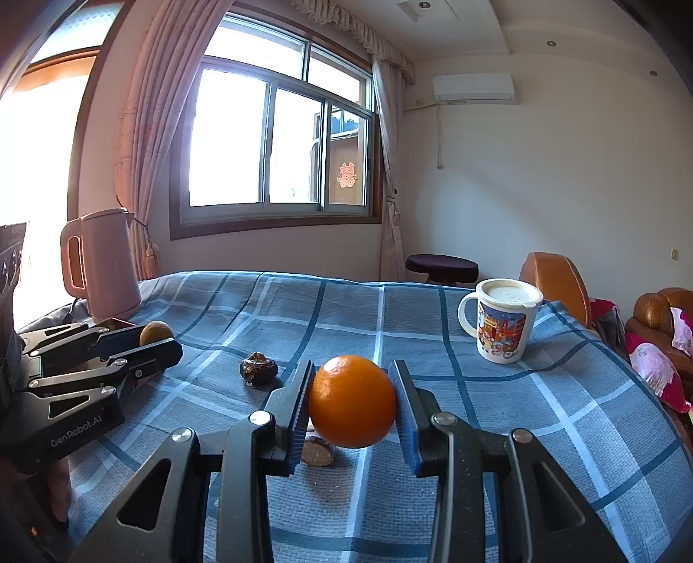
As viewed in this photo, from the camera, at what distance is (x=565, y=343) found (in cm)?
27.4

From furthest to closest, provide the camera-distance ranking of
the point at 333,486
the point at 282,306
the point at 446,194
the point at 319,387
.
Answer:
the point at 446,194, the point at 282,306, the point at 333,486, the point at 319,387

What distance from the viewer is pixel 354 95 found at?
1966mm

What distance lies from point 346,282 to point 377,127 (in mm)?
2249

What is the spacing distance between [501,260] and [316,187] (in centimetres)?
168.7

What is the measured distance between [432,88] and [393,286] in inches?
105.21

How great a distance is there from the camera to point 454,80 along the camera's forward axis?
1.709 meters

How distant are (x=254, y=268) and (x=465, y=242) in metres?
1.833

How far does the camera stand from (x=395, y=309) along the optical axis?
0.426 m

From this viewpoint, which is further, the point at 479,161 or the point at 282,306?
the point at 479,161

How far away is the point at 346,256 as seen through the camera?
213.3cm

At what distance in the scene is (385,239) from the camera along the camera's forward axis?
2.441 metres

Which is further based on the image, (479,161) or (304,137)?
(479,161)

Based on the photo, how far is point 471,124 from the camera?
1.883m

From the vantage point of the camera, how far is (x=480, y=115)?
1797 millimetres

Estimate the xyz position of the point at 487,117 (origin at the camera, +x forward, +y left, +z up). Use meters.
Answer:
(1.759, -1.261, 1.649)

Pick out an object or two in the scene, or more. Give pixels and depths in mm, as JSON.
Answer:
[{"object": "orange", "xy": [352, 402], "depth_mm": 90}]

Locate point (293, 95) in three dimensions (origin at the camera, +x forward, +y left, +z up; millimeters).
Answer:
(1442, 397, 1423)
